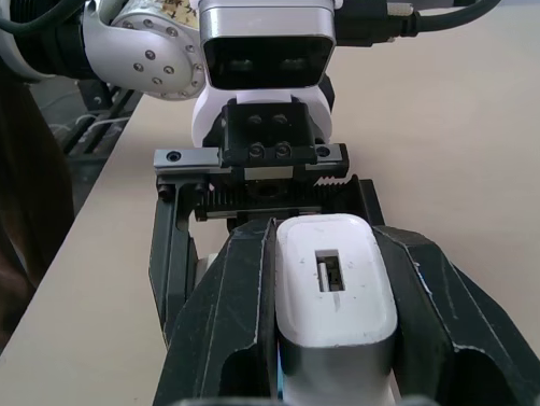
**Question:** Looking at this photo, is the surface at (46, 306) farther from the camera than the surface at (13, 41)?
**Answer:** nope

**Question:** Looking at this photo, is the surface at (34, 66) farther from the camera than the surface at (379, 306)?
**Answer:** yep

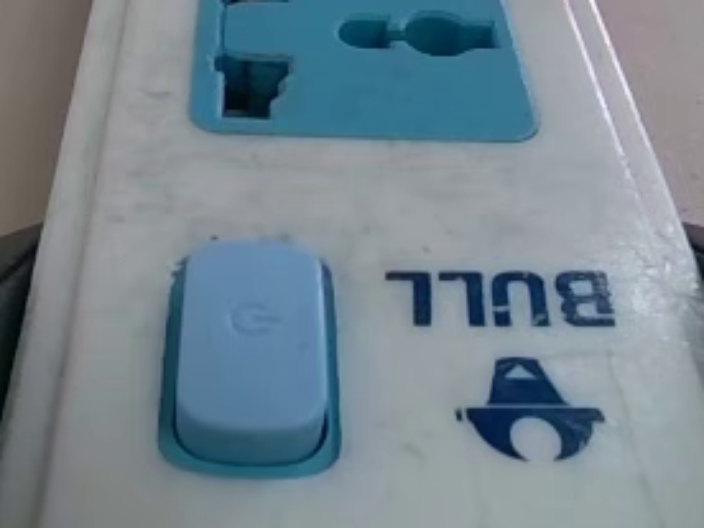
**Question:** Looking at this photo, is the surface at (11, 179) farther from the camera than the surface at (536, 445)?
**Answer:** yep

